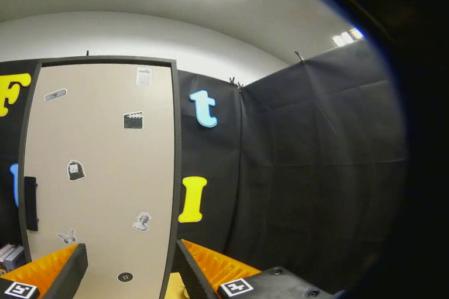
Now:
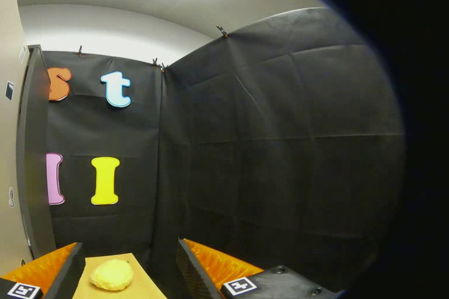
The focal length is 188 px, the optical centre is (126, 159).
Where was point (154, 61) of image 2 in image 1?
[231, 80]
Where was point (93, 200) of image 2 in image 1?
[180, 218]
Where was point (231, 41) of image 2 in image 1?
[309, 68]
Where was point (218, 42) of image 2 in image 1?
[296, 68]
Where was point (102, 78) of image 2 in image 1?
[191, 96]
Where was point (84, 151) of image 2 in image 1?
hidden
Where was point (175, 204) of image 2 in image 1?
[254, 222]
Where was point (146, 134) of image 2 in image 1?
[230, 154]
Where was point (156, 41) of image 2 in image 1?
[230, 59]
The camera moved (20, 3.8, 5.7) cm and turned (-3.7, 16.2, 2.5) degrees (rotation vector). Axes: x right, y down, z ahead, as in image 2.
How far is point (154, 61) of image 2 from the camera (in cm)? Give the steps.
Match in image 1: (231, 80)
Lens distortion: too large to triangulate
Depth by eye: about 113.0 cm
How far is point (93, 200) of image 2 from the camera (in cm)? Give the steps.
Match in image 1: (180, 218)
Lens distortion: too large to triangulate
Depth by eye: about 97.2 cm
